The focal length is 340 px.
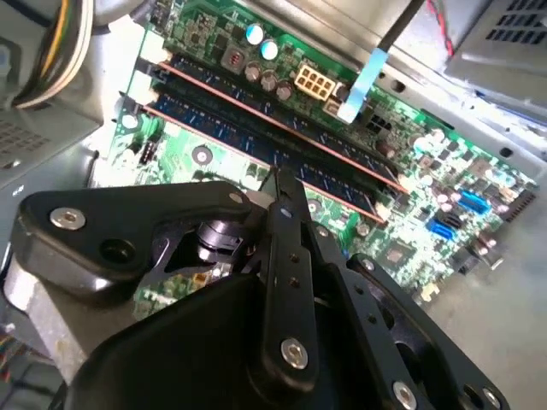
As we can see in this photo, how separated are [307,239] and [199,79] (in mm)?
89

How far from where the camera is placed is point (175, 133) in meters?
0.192

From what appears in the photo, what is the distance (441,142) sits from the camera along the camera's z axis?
19.5 centimetres

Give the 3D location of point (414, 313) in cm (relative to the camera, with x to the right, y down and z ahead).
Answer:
(4.3, 3.3, 10.1)

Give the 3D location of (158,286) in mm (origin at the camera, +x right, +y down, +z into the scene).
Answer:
(-84, 61, 250)

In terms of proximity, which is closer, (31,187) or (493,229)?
(31,187)

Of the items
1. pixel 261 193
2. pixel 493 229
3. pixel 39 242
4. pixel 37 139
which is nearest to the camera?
pixel 39 242

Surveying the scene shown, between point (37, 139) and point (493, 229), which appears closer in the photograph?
point (37, 139)

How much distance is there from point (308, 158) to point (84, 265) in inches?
5.80

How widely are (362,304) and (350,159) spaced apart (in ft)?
0.317

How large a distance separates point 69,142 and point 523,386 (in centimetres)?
26.6

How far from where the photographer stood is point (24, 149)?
0.478 feet

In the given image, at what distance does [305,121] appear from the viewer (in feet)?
0.597

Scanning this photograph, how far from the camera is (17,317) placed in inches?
2.86

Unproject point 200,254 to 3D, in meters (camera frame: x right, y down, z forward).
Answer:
(-0.022, 0.015, 0.105)

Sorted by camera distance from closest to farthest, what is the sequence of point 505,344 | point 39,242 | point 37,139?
1. point 39,242
2. point 37,139
3. point 505,344

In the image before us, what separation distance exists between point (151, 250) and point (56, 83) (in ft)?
0.476

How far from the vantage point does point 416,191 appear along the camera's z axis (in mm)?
211

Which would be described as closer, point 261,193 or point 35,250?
point 35,250

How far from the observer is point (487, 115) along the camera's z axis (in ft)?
0.669

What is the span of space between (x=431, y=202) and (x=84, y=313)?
20.5 centimetres

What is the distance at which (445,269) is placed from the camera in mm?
243

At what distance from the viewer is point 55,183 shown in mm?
167
